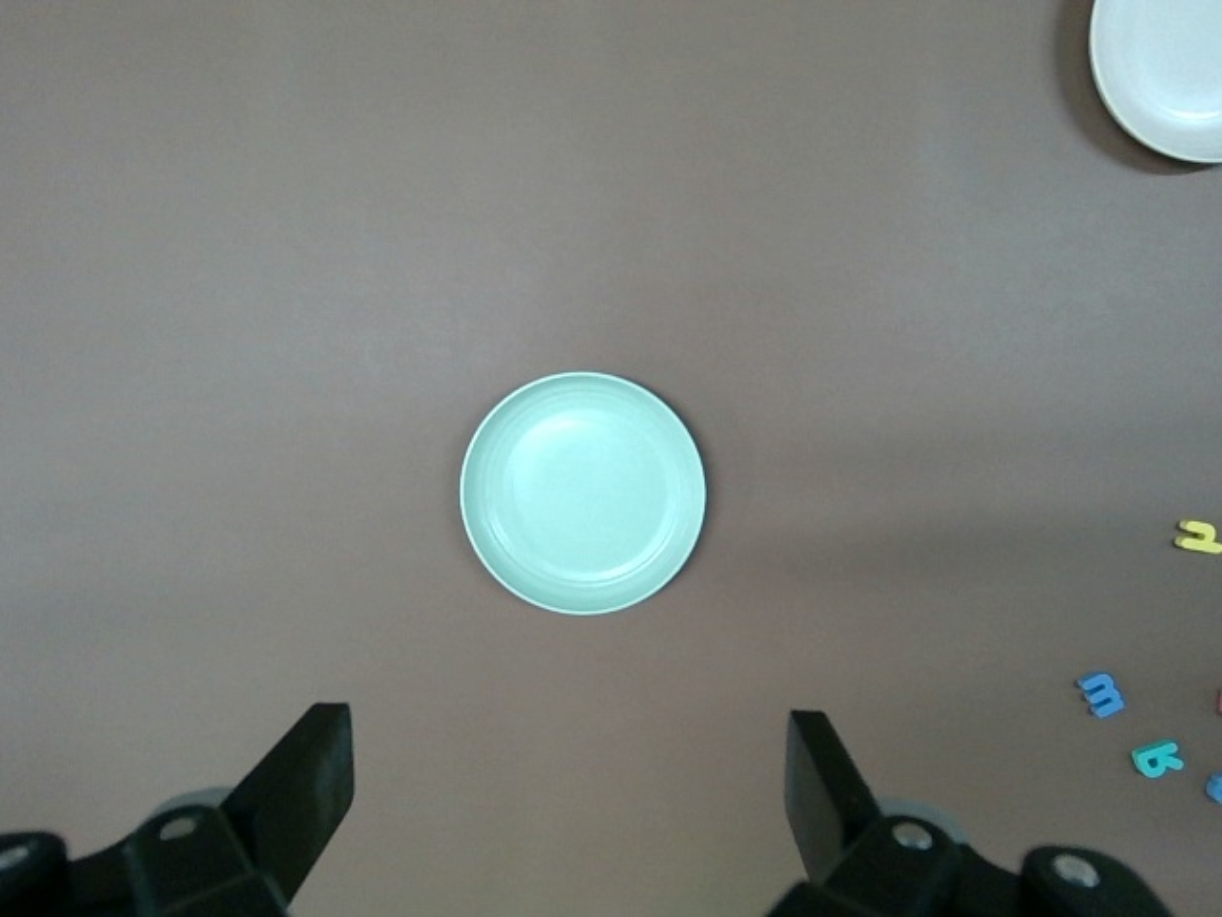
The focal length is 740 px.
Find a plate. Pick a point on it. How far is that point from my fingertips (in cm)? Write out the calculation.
Where the fingertips would meet: at (570, 746), depth ≈ 16.4 cm
Plate: at (583, 472), depth ≈ 61.8 cm
Ahead = object depth − fingertip depth = 61.8 − 16.4 = 45.4 cm
Right of the fingertips ≈ -1.8 cm
Down from the fingertips ≈ -5.7 cm
Distance = √(ahead² + right² + down²) = √(45.4² + (-1.8)² + (-5.7)²) = 45.8 cm
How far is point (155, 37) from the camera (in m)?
0.589
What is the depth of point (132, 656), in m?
0.656
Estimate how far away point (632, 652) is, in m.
0.641
